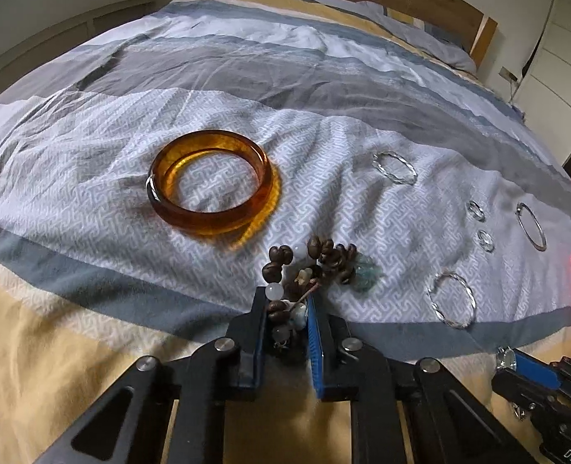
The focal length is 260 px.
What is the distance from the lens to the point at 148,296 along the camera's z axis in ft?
0.32

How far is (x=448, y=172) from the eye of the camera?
0.20 m

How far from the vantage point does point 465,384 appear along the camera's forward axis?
92 millimetres

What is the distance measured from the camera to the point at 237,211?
125mm

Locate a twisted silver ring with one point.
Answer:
(394, 168)

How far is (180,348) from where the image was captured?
0.09 metres

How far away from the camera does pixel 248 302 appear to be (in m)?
0.10

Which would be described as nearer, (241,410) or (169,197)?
(241,410)

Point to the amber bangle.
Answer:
[210, 186]

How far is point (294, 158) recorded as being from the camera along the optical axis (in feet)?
0.54

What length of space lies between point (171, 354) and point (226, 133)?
0.445 ft

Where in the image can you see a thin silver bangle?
[530,225]

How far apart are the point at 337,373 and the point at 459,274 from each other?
11.9 cm

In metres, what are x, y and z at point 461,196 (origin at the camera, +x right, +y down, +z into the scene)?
(0.153, -0.030, 0.183)

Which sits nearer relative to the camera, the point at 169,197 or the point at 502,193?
the point at 169,197

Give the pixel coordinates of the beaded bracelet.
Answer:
[311, 265]

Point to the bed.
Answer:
(74, 321)

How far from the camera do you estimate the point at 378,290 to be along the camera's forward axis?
120 mm

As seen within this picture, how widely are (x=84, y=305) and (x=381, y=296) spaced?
0.14 metres

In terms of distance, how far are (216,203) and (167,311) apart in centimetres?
6.2

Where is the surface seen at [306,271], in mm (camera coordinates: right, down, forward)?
(9, 18, 114)

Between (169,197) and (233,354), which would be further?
(169,197)
